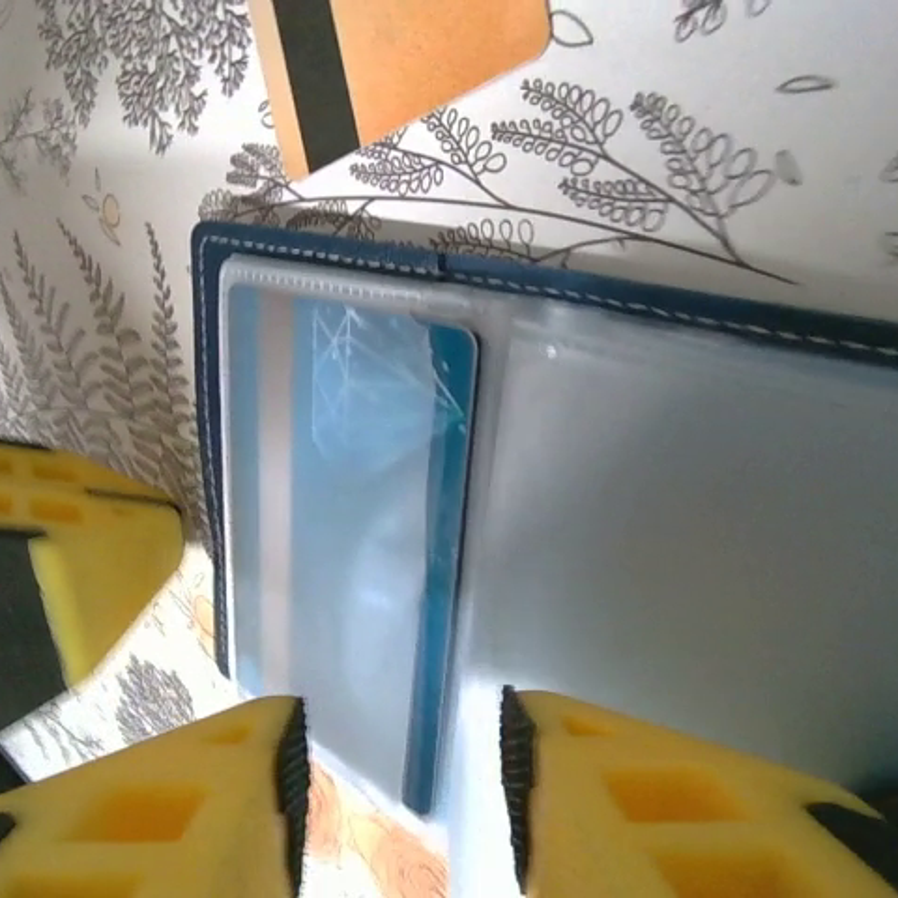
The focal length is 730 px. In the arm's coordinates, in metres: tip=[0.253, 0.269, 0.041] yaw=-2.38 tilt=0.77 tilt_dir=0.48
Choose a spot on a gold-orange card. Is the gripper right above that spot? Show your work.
Gold-orange card: pixel (391, 45)
Going straight down, the gripper lands at: (513, 654)
Offset right in the image ~ -0.025 m
Offset up in the image ~ 0.089 m
Image right, in the arm's axes = (cos(yaw), sin(yaw)) = (cos(-2.38), sin(-2.38)) = (-0.724, -0.690)
Image up, in the arm's axes = (-sin(yaw), cos(yaw)) = (0.690, -0.724)
Move = offset right * image right + offset up * image up = -0.025 * (-0.724, -0.690) + 0.089 * (0.690, -0.724) = (0.080, -0.047) m
Target = tip + move = (0.253, 0.269) + (0.080, -0.047) = (0.333, 0.222) m
Distance to move = sqrt(0.080**2 + (-0.047)**2) = 0.093 m
Lined up (within 0.02 m)? 0.093 >= 0.02, so no
